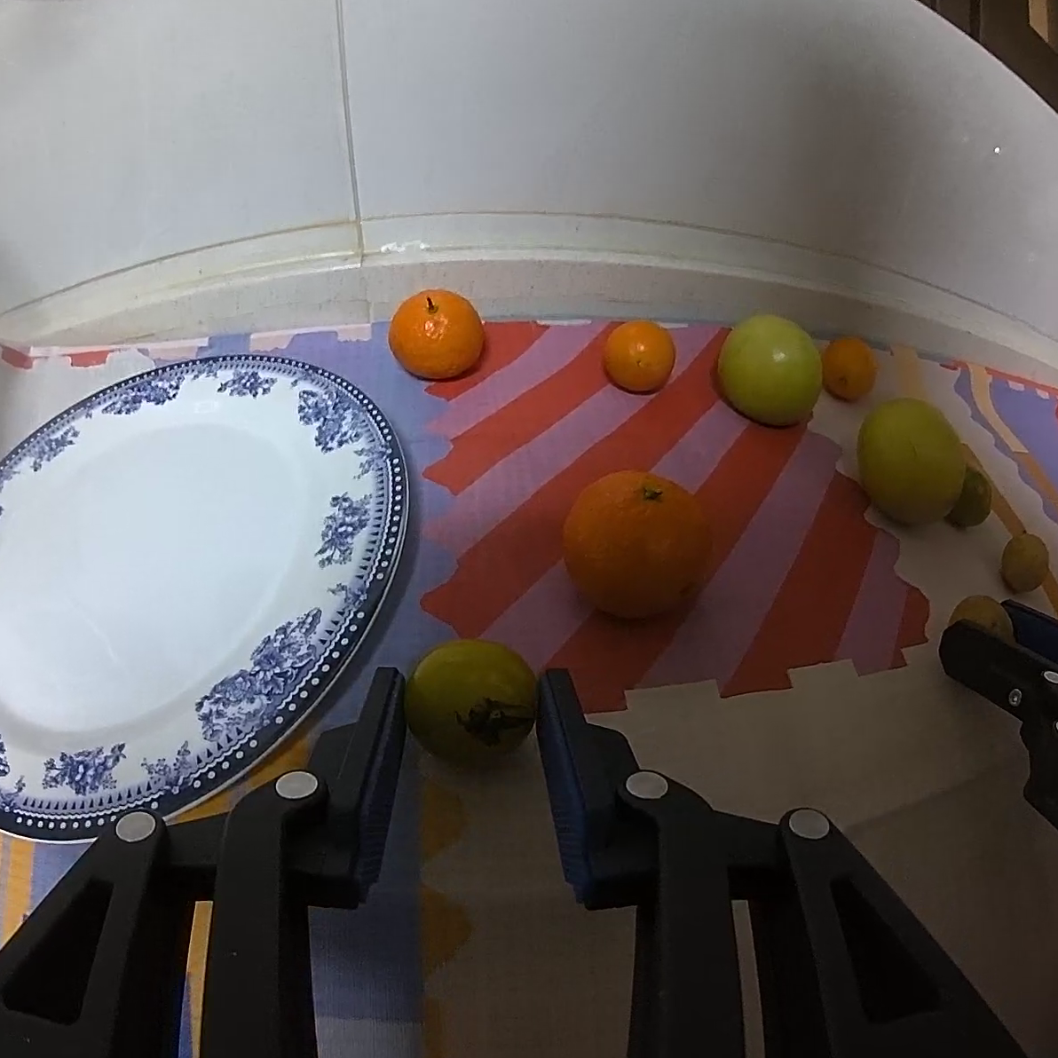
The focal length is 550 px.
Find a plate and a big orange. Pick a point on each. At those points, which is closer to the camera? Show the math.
Plate: at (153, 588), depth ≈ 15.9 cm
Big orange: at (636, 537), depth ≈ 13.4 cm
Depths: 13.4 < 15.9
Closer: big orange
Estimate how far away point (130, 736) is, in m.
0.121
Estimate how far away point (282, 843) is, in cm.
6.5
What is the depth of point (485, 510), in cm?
18.2
